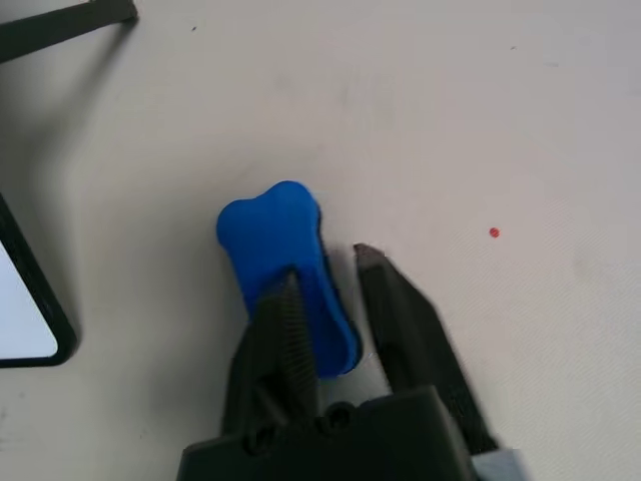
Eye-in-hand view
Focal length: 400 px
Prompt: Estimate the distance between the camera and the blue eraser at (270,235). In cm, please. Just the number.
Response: 11.7

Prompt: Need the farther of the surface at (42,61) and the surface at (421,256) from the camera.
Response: surface at (42,61)

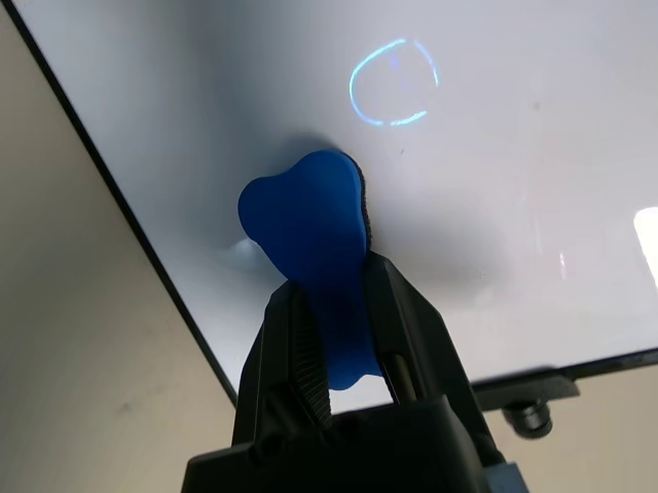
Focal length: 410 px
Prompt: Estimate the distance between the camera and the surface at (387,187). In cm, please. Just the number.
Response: 13.8

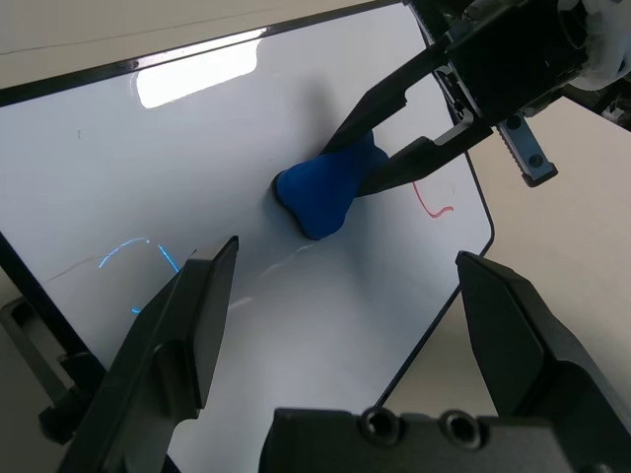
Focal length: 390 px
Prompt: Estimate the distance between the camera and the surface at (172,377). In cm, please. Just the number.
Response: 8.2

